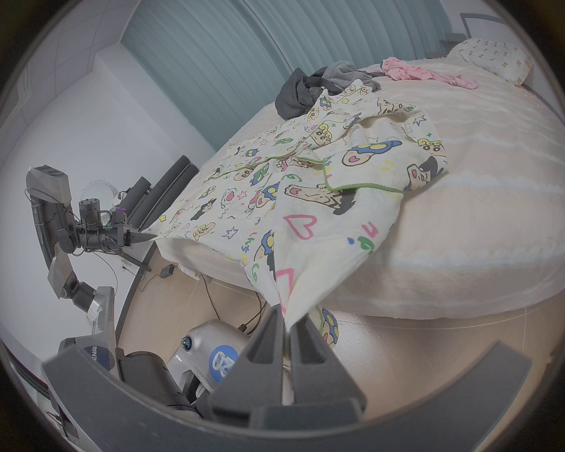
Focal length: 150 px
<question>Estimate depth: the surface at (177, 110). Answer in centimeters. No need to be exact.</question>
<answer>160</answer>
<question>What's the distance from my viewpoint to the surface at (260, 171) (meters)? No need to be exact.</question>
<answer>0.26</answer>
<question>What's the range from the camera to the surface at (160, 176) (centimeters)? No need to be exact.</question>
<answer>170</answer>
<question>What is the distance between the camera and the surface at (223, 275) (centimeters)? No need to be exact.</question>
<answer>32</answer>
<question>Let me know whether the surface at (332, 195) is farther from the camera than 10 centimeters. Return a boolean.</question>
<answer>true</answer>
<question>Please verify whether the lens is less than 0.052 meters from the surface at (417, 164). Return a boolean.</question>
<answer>false</answer>
